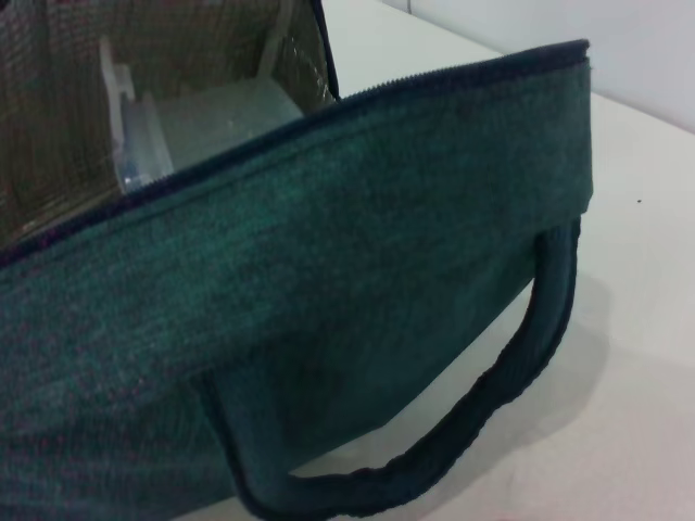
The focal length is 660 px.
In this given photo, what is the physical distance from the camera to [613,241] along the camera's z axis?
0.35 meters

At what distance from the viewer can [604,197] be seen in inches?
14.83

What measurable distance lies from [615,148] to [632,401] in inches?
7.98

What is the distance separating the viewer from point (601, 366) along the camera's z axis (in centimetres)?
28.2

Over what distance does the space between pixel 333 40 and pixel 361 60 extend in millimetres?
52

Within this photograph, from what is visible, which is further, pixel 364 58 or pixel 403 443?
pixel 364 58

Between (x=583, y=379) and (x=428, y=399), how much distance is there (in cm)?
6.6

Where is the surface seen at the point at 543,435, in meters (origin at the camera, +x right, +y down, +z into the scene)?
(0.073, 0.067, 0.257)

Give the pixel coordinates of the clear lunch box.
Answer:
[201, 114]

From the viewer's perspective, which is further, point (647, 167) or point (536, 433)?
point (647, 167)

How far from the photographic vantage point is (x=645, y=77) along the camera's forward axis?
43.6 centimetres

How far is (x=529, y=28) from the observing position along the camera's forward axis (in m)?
0.51

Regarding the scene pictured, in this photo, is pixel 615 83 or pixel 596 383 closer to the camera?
pixel 596 383

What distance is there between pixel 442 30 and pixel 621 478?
45.1 cm

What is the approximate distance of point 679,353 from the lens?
11.18 inches

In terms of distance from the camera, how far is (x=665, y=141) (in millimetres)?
416

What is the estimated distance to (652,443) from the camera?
0.825ft

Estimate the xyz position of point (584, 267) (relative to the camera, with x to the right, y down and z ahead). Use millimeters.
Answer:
(115, 2, 332)
